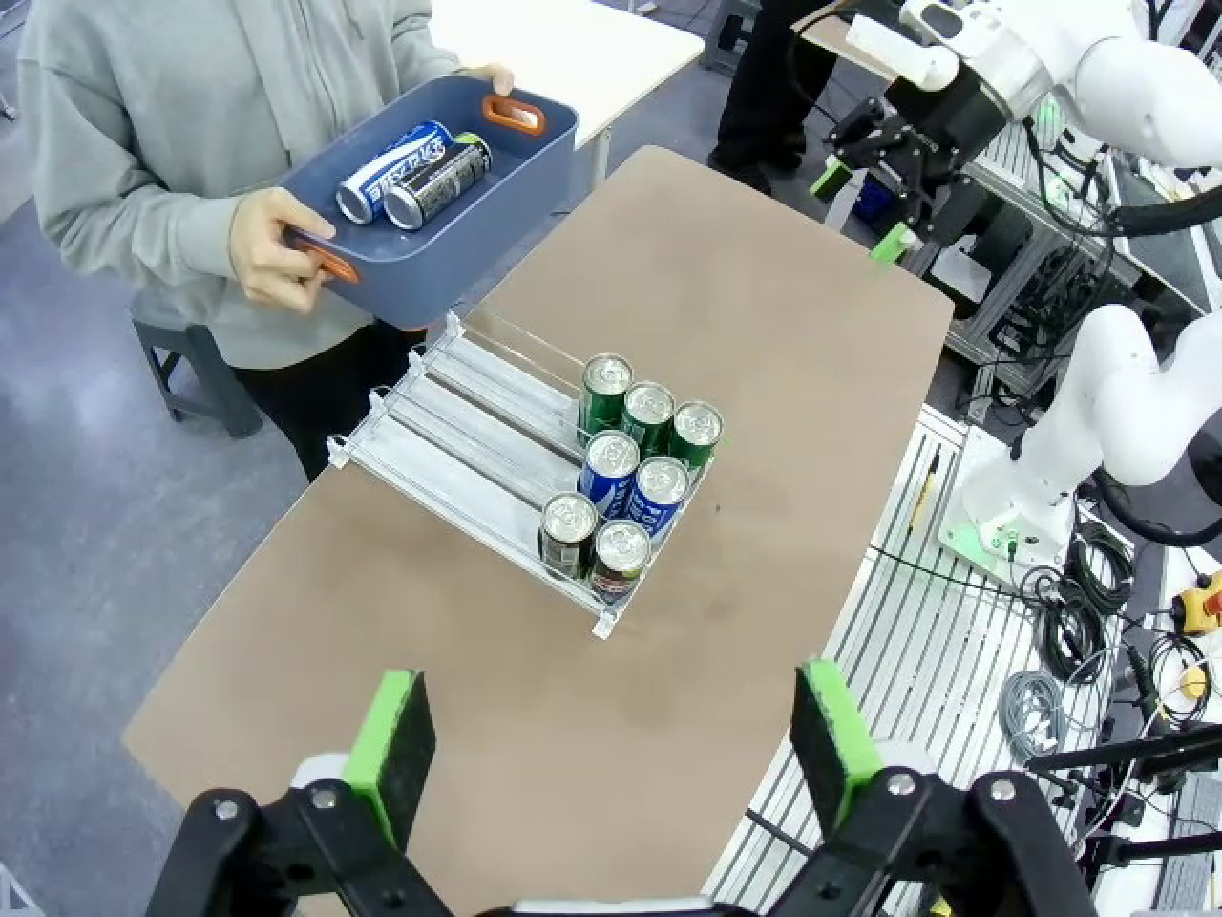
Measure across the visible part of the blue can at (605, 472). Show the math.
Real span ≈ 4.9 cm
Edge pixels: (583, 467), (633, 480)
Span in pixels = √((633 − 583)² + (480 − 467)²) = 52 px
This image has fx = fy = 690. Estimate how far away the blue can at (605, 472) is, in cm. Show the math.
Distance = focal length × real span / span in pixels = 690 × 4.9 / 52 = 65.0 cm
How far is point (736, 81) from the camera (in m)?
2.136
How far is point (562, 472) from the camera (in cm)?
78.6
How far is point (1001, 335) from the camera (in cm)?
205.7
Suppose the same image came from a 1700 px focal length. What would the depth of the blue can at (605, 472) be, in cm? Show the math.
Distance = focal length × real span / span in pixels = 1700 × 4.9 / 52 = 160.2 cm
